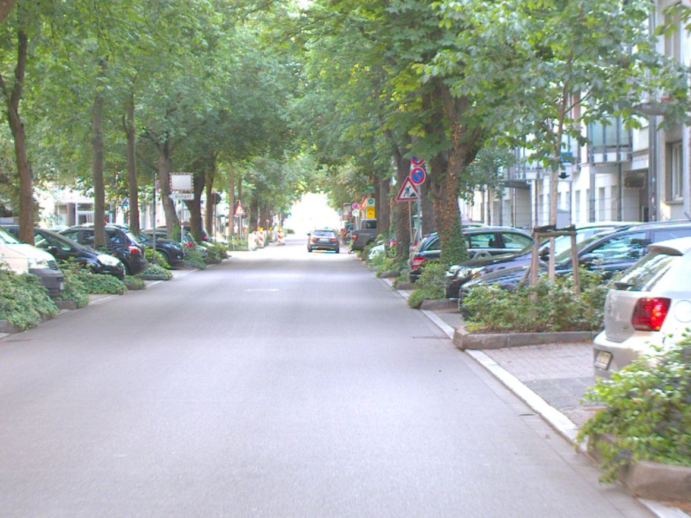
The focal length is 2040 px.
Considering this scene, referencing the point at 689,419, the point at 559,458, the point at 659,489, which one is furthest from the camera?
the point at 559,458

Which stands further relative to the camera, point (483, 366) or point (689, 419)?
point (483, 366)

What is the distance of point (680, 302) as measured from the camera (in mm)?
14637

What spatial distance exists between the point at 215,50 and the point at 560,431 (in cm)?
3542

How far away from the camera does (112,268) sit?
161 feet

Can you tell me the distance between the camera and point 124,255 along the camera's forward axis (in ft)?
163

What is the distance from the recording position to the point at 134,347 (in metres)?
26.3

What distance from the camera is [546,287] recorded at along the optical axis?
25432 mm

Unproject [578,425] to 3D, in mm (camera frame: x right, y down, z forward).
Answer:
(1810, 1286, 15835)

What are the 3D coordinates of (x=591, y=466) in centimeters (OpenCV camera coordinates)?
(160, 134, 1328)

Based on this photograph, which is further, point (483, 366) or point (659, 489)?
point (483, 366)

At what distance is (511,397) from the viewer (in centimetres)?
1869

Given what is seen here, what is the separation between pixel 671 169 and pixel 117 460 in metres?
39.7

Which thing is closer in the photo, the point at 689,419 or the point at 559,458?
the point at 689,419

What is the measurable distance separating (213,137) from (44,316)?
151ft

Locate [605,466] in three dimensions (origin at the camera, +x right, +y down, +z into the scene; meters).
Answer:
(1.70, 1.35, 13.29)

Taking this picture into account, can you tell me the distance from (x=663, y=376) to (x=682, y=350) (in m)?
1.84

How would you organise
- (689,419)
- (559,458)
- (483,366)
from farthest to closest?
(483,366) → (559,458) → (689,419)

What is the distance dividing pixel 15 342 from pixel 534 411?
12657mm

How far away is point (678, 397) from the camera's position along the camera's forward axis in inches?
474

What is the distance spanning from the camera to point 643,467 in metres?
12.0

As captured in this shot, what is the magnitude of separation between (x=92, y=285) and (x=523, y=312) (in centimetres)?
1615

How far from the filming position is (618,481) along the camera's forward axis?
12447 millimetres
